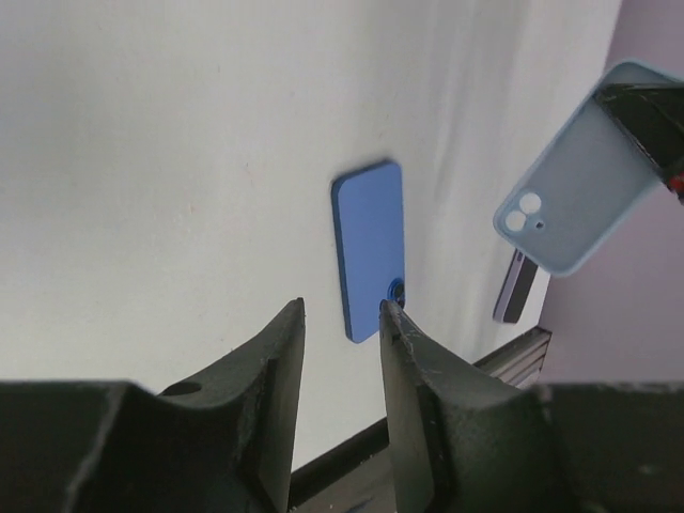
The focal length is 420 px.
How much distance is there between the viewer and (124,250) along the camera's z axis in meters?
0.210

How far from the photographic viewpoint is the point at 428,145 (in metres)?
0.362

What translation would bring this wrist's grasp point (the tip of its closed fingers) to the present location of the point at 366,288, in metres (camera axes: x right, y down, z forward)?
(0.019, 0.006, 0.198)

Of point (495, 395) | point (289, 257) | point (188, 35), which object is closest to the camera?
point (495, 395)

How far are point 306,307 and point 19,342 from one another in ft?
0.565

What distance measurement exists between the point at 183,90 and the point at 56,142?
6.3cm

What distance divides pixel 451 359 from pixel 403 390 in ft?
0.043

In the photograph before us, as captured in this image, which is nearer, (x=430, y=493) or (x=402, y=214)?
(x=430, y=493)

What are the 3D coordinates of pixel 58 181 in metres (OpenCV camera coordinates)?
(-0.126, -0.035, 0.181)

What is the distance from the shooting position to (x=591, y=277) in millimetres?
726

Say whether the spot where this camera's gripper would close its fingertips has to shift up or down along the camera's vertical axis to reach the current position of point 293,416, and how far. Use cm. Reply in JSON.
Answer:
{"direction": "down", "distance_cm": 2.7}

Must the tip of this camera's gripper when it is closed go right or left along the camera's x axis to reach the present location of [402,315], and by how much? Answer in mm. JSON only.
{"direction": "right", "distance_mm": 19}

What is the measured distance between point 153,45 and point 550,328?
800 mm

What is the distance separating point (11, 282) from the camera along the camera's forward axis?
180 mm

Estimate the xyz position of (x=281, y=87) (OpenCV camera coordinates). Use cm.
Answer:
(-3.8, -10.2, 24.6)

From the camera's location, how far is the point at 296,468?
14.12 inches

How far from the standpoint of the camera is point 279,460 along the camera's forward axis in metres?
0.096

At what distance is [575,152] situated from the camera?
0.292m

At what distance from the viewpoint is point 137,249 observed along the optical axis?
21.4cm

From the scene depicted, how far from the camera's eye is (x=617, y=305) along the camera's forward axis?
0.704m

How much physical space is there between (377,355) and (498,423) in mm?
363

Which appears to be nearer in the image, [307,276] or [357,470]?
[307,276]

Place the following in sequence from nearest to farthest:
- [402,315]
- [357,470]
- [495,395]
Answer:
[495,395] < [402,315] < [357,470]

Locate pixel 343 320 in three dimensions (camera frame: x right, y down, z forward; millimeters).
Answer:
(-2, 50, 348)

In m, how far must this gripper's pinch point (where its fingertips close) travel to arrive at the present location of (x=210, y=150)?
0.131

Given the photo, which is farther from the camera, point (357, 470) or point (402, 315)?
point (357, 470)

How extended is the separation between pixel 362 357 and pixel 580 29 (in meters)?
0.484
